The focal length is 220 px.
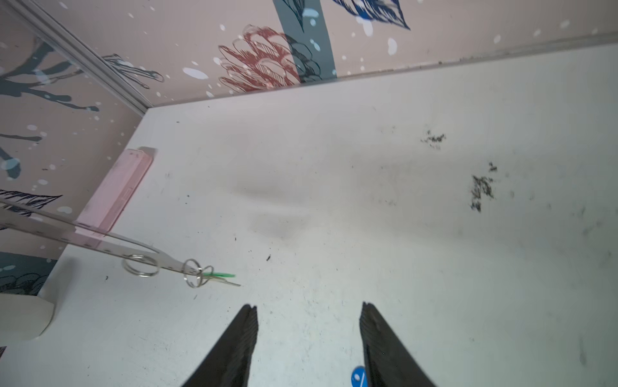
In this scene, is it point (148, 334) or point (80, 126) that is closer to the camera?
point (148, 334)

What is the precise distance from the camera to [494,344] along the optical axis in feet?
0.711

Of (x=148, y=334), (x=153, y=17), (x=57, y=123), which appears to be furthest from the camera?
(x=57, y=123)

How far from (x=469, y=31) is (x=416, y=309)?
16.35 inches

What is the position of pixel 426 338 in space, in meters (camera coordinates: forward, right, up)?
(0.236, 0.129, -0.149)

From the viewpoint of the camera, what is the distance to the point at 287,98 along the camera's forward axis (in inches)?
18.80

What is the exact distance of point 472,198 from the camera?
0.277m

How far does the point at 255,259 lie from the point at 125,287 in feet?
0.898

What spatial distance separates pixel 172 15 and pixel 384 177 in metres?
0.525

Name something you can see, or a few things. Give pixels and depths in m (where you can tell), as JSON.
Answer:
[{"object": "green-tagged key", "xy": [220, 275], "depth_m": 0.349}, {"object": "key ring", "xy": [156, 263]}, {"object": "blue tag", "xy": [358, 376]}]

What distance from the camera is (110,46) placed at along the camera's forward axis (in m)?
0.548

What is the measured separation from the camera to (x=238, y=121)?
49.9cm

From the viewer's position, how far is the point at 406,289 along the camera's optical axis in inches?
10.23

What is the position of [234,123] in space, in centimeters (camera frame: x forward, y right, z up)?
(50.2, -16.9, 14.5)

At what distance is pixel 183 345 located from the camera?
0.321 metres

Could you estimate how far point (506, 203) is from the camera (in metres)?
0.263

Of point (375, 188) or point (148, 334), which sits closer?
point (375, 188)

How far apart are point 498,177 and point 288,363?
1.125 feet
